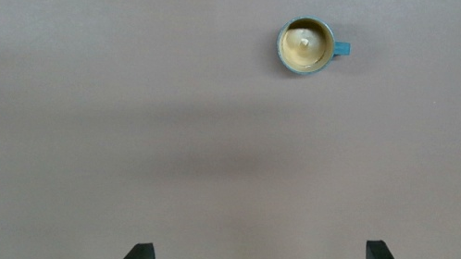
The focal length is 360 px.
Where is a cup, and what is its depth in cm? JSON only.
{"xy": [307, 46], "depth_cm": 59.2}
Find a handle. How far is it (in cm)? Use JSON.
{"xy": [341, 47], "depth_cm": 53.1}
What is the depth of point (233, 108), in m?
0.626
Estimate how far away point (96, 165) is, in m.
0.658
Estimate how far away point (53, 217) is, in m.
0.684
